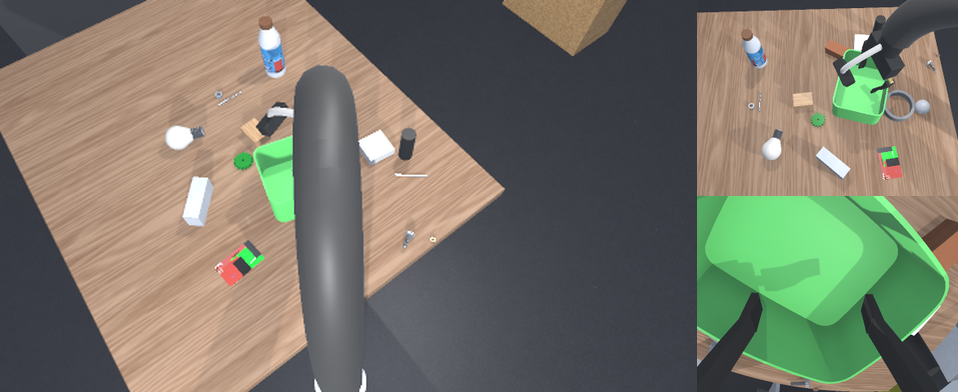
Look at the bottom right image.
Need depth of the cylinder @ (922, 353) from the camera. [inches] Depth: 8.6 inches.
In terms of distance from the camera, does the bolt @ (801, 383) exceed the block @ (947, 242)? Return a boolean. True
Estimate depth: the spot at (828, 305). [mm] 205 millimetres.
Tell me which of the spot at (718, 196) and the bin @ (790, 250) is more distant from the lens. The bin @ (790, 250), it's more distant.
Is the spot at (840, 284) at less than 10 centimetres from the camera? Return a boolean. False
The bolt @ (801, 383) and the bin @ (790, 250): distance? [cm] Approximately 24.5 centimetres.
